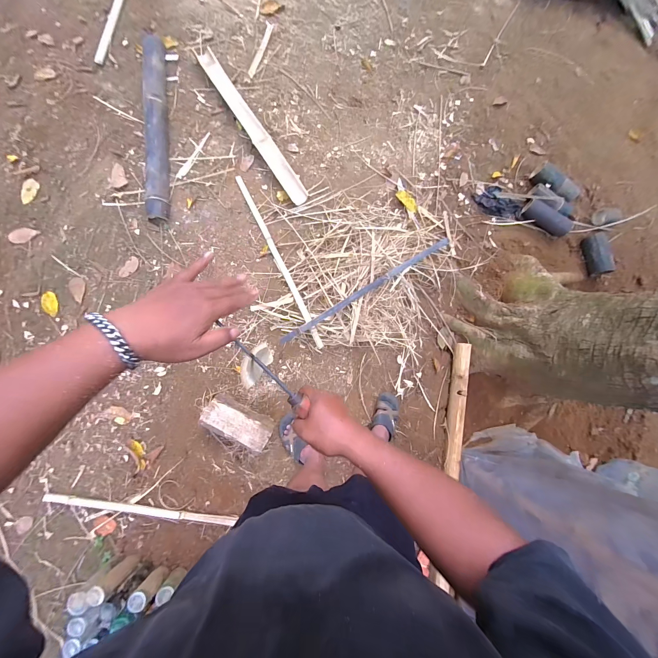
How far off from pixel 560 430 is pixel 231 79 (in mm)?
2407

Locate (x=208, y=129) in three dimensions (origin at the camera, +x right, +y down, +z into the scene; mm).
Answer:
(-578, -958, 1355)

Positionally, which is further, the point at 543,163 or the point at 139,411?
the point at 543,163

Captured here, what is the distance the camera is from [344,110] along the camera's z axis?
4.691ft

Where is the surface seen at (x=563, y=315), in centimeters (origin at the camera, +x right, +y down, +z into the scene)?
(86.4, -5.1, 104.1)

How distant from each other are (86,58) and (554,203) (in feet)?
7.91

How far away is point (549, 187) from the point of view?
150.2cm

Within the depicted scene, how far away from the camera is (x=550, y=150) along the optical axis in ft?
5.22

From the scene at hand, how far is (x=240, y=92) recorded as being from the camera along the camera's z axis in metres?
1.38

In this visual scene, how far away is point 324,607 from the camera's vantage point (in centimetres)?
21.6

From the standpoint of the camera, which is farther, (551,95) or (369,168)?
(551,95)

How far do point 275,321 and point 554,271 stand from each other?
1509mm

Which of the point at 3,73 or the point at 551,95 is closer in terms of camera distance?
the point at 3,73

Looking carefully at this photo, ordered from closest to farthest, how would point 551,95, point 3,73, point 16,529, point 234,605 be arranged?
1. point 234,605
2. point 16,529
3. point 3,73
4. point 551,95

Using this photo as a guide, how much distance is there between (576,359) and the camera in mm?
942

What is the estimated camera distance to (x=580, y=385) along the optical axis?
989 mm

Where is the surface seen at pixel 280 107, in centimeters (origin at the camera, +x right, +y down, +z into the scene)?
(-23.9, -109.5, 139.5)

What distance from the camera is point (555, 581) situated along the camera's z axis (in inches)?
9.50

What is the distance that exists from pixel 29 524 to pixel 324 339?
1.37 metres

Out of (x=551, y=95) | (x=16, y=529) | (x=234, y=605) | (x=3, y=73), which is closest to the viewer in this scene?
(x=234, y=605)

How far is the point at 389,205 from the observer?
4.695 ft

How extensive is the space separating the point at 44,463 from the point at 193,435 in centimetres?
57.8

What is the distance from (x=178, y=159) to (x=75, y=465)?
1.39 metres
